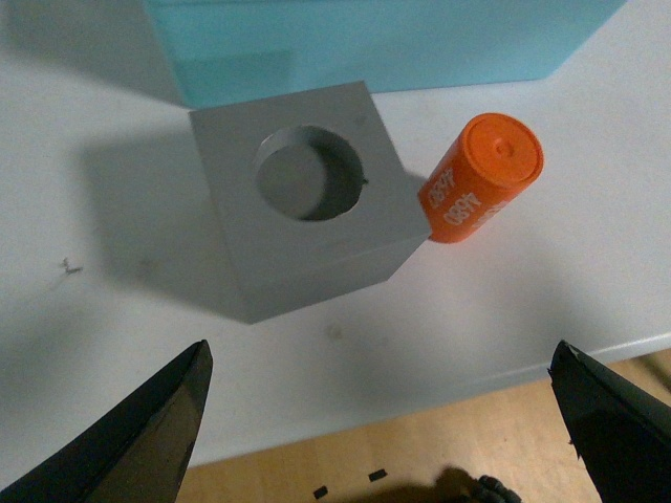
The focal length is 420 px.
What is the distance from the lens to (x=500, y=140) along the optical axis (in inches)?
8.21

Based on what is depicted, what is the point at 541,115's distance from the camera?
0.323 meters

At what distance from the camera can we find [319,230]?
17.5 centimetres

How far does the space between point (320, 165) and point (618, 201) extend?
0.783 ft

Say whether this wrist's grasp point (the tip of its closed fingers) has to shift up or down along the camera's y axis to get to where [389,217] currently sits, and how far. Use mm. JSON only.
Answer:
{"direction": "up", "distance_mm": 39}

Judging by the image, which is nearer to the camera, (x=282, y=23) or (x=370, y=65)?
(x=282, y=23)

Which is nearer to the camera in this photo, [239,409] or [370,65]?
[239,409]

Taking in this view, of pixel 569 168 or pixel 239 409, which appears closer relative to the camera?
pixel 239 409

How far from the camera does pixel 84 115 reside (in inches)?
10.54

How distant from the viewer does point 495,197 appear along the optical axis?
209mm

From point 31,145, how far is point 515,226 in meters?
0.313

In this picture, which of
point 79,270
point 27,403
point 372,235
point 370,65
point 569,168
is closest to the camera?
point 372,235

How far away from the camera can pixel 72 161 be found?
0.255 metres

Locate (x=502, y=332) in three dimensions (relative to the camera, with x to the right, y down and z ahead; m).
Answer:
(0.102, 0.046, 0.254)

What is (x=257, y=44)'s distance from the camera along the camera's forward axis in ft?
0.758

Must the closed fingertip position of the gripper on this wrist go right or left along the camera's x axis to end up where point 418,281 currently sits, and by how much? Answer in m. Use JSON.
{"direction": "right", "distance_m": 0.042}

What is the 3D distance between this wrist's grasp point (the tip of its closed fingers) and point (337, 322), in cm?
13.9

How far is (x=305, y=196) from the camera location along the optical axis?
7.54 inches

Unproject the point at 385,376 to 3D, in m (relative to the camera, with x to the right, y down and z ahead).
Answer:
(0.028, 0.067, 0.234)

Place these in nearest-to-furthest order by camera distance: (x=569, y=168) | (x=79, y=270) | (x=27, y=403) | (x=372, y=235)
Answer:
(x=372, y=235) → (x=27, y=403) → (x=79, y=270) → (x=569, y=168)

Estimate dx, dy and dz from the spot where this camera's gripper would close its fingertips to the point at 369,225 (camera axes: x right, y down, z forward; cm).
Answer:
(0.6, -3.5, 7.8)

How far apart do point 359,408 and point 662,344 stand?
21.1cm

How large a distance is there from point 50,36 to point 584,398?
36.7 centimetres

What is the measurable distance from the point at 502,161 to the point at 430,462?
832 mm

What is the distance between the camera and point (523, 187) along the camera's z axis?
0.204 meters

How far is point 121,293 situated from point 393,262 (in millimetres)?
150

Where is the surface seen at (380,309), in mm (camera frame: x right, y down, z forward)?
(26, 31, 246)
